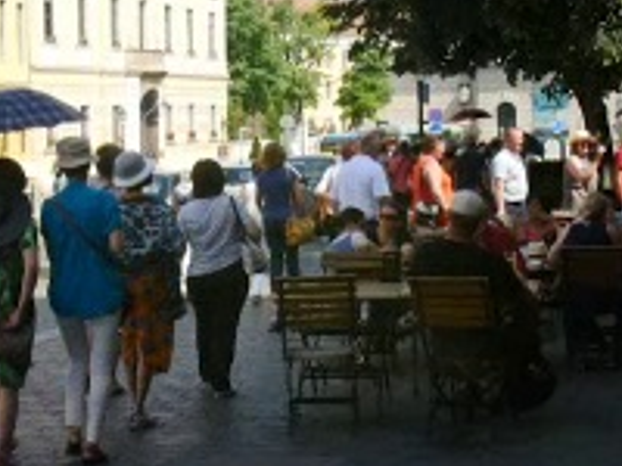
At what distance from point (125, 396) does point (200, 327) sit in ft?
2.32

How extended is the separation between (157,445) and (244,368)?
3.64 m

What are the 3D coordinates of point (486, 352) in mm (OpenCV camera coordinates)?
(1000, 682, 10689)

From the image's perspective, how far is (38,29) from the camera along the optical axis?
216 ft

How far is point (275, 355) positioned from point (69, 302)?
17.0 feet

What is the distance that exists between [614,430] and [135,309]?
9.57 feet

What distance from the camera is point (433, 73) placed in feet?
89.9

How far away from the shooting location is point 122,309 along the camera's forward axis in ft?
35.2

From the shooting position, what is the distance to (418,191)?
69.0 ft

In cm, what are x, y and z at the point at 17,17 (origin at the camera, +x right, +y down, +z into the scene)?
(-1000, -735, 6384)

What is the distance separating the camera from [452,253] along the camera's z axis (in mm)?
10620

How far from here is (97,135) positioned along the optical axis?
71.5 metres

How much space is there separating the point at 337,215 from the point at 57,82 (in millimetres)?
50297

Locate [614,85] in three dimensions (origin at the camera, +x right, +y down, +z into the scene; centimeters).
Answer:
(410, -200, 2540)

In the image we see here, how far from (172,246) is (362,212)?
6.63 meters

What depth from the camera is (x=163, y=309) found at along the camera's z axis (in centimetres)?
1131

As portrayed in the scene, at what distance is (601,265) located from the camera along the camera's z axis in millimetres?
13264

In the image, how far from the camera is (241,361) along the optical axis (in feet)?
48.5
